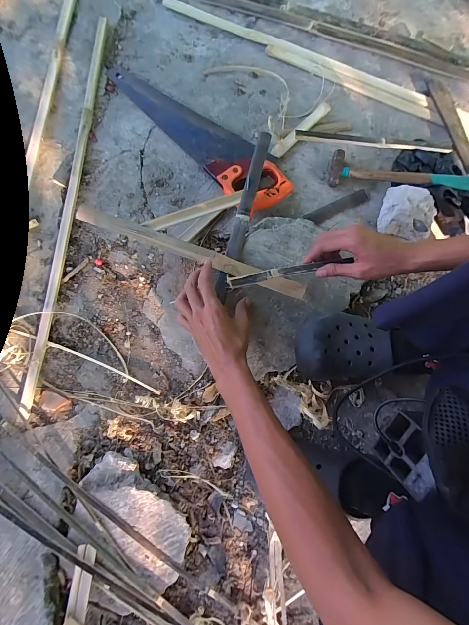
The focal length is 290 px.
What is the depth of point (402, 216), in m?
0.547
